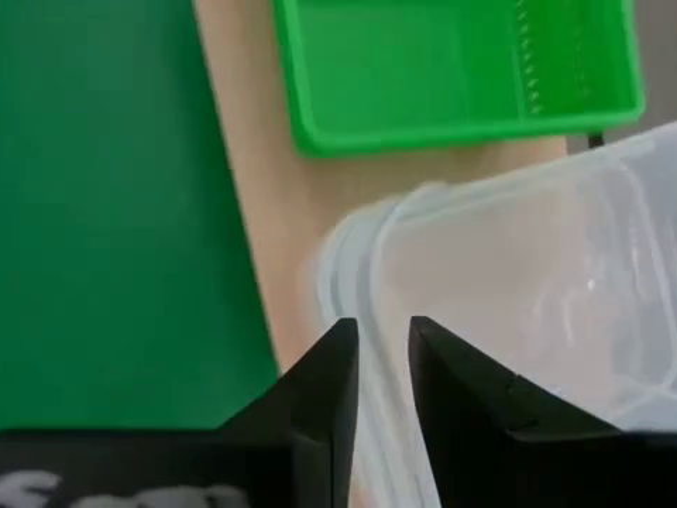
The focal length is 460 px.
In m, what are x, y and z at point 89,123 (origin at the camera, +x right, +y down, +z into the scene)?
(-0.173, -0.091, 0.317)

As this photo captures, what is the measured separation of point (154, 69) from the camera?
1.090 ft

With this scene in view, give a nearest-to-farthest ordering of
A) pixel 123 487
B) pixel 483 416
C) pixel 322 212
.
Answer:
pixel 123 487, pixel 483 416, pixel 322 212

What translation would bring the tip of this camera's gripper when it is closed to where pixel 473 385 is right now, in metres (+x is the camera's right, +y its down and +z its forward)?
(0.011, 0.001, -0.039)

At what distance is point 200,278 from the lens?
1.107 feet

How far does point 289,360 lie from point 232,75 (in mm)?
128

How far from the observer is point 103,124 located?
1.049ft

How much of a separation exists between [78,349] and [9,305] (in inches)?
2.02

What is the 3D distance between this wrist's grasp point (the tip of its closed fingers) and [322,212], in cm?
10.9

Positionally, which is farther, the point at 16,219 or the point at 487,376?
the point at 16,219

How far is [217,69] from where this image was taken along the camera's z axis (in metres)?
0.198

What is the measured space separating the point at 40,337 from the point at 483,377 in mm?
321

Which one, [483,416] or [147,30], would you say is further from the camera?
[147,30]

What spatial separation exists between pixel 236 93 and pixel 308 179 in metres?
0.048

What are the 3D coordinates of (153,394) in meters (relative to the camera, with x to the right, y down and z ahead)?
(-0.132, 0.100, 0.323)

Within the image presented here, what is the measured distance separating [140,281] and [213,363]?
79 millimetres

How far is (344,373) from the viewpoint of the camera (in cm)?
7.5

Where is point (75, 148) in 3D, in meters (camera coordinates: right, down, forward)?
(-0.182, -0.072, 0.313)

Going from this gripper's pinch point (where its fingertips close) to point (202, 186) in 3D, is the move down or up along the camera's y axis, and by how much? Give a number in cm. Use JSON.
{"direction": "up", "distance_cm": 6.9}

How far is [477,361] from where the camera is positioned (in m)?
0.080

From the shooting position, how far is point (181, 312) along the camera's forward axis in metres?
0.332

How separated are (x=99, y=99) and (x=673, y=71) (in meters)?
1.971

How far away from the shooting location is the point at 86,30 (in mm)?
318

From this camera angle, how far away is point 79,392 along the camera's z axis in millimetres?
308

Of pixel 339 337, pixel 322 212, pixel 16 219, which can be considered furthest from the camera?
pixel 16 219

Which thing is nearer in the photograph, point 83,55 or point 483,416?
point 483,416

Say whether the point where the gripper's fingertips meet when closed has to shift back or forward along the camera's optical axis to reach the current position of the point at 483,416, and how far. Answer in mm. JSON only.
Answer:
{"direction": "back", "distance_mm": 45}
